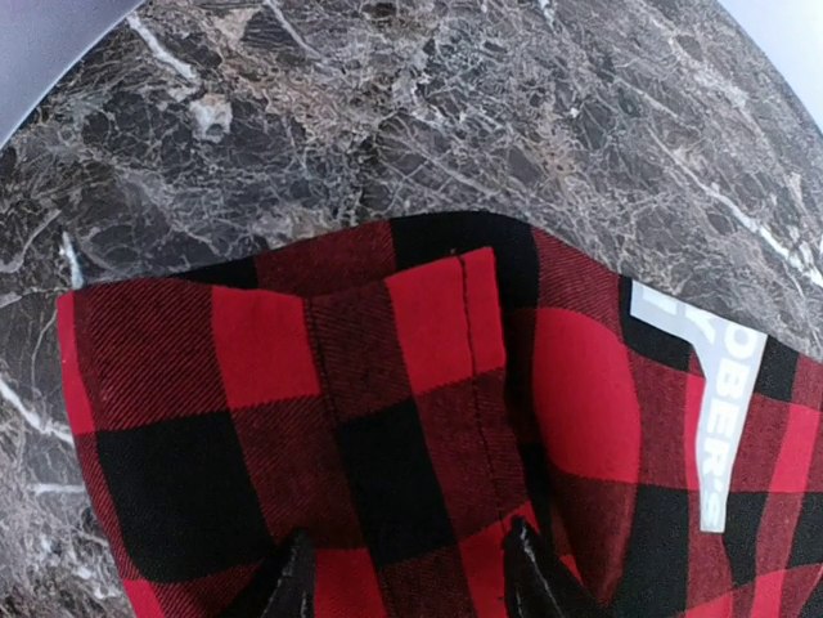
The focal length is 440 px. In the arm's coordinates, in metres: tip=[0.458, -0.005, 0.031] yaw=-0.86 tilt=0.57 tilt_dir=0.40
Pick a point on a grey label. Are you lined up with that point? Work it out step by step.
Grey label: at (727, 346)
Going straight down, the gripper lands at: (410, 544)
Error right in the picture: about 0.119 m
Error up in the picture: about 0.043 m
Picture right, in the arm's axes = (cos(yaw), sin(yaw)) = (cos(-0.86), sin(-0.86)) = (0.652, -0.758)
Picture up, in the arm's axes = (-sin(yaw), cos(yaw)) = (0.758, 0.652)
Move = error right * picture right + error up * picture up = 0.119 * (0.652, -0.758) + 0.043 * (0.758, 0.652) = (0.110, -0.062) m
New position = tip + move = (0.458, -0.005) + (0.110, -0.062) = (0.568, -0.067) m
Length of the move = sqrt(0.110^2 + (-0.062)^2) = 0.126 m
Lined up (within 0.02 m)? 0.126 >= 0.02, so no
